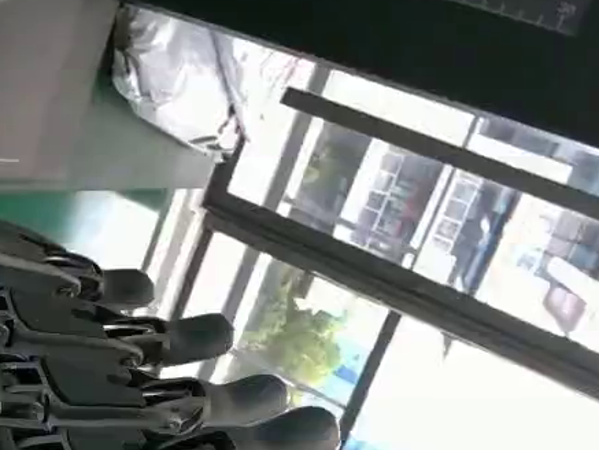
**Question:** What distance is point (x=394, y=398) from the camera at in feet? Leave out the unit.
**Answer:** 9.1

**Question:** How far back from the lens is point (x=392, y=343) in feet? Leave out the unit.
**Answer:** 9.2

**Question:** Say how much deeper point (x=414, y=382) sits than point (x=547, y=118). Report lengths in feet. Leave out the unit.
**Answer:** 8.0

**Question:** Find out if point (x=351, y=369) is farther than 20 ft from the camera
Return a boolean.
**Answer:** false

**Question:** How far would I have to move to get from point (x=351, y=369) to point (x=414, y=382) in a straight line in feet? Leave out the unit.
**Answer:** 0.9

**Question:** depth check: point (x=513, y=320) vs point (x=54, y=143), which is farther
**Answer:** point (x=513, y=320)

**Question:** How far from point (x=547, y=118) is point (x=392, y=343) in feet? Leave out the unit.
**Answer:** 8.4

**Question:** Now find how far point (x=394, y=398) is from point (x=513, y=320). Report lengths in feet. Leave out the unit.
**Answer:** 2.0

